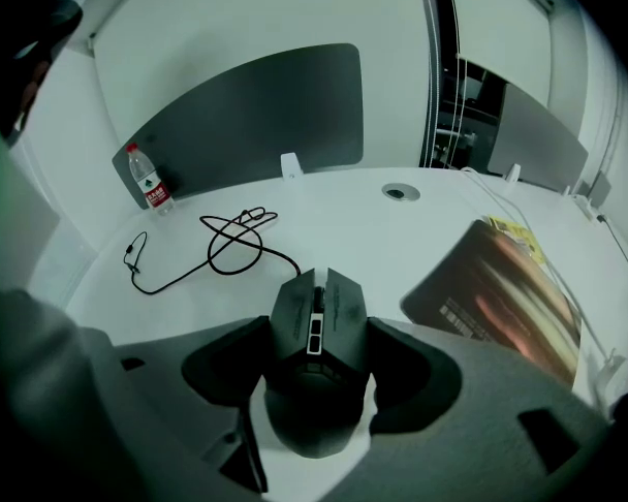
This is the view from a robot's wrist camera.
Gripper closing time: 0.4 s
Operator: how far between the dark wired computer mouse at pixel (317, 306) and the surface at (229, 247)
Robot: About 16.3 cm
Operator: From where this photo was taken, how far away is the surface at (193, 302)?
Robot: About 15.4 cm
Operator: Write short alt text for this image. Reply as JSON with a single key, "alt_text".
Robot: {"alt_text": "Wide-angle view of a gripper holding a dark computer mouse above a white desk"}
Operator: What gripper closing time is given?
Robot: 0.4 s
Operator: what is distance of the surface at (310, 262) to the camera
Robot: About 16.8 cm
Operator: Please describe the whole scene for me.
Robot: A gripper is holding a dark mouse over a white desk, and a dark cable lies loosely coiled on the surface. A clear bottle with a red label stands to the left, and a dark mat with a streaky printed design lies to the right. Grey divider panels stand along the back of the desk.
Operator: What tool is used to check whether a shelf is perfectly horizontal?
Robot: A spirit level
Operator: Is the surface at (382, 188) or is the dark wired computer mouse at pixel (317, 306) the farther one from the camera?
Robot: The surface at (382, 188)
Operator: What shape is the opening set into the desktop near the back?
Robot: It is round.
